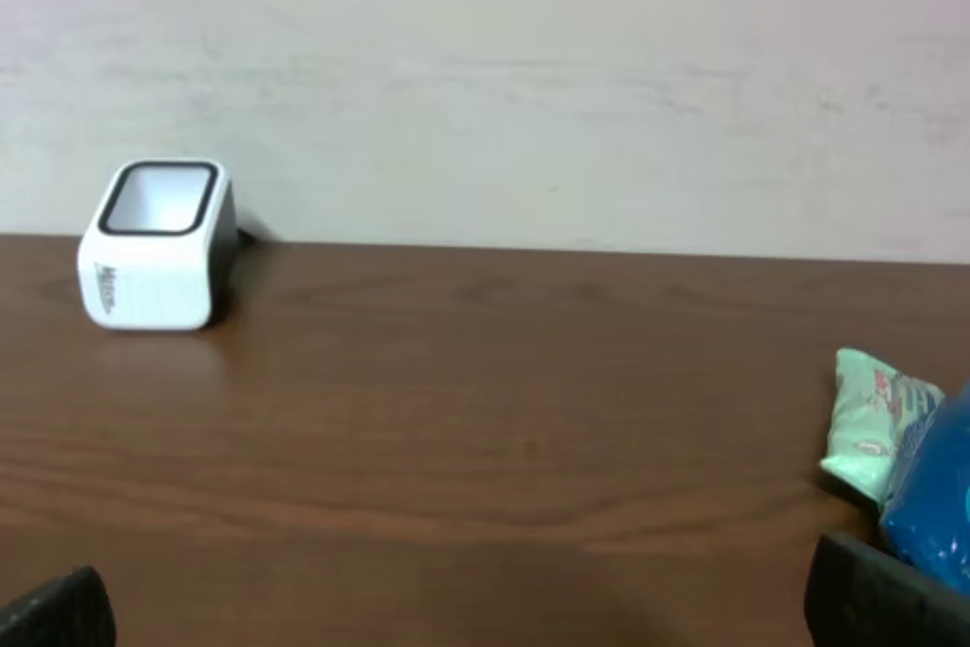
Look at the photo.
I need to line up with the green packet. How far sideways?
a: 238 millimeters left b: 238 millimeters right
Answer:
b
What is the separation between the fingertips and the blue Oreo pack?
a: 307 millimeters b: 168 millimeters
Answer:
a
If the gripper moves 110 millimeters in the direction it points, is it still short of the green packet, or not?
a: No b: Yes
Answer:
b
